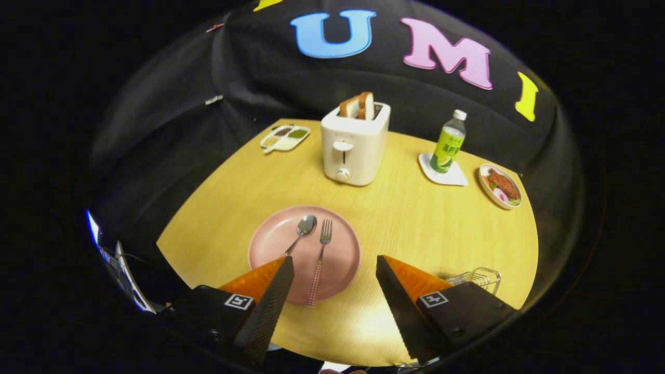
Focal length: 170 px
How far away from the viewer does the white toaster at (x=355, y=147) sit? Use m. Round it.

0.32

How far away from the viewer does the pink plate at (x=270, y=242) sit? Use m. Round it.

0.29

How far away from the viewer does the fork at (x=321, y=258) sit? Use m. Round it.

0.27

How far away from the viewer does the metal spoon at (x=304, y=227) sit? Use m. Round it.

0.31

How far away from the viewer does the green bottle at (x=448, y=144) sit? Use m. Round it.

0.33

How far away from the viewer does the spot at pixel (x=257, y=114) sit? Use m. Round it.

0.79

